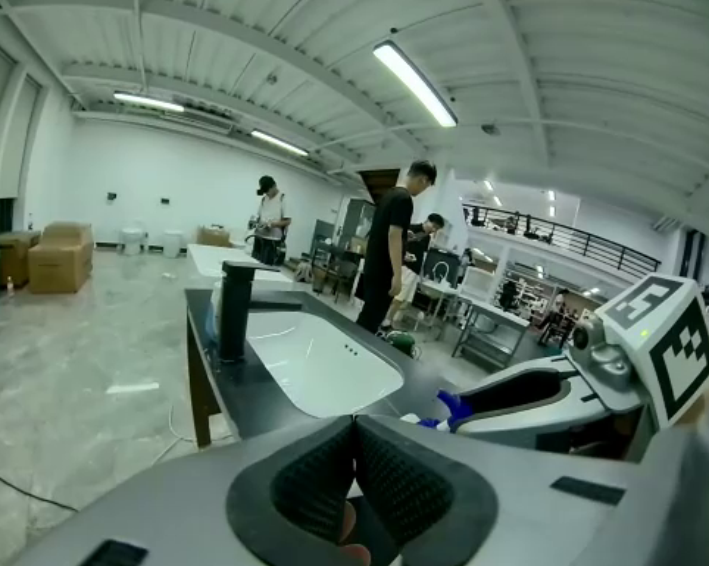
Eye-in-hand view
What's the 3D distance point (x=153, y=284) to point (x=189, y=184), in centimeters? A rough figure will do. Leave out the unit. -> 264
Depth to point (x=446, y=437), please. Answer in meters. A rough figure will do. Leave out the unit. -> 0.07
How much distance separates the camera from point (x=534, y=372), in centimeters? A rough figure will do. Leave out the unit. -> 15
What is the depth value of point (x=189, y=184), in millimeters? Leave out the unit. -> 3835
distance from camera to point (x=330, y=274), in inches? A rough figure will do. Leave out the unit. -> 164
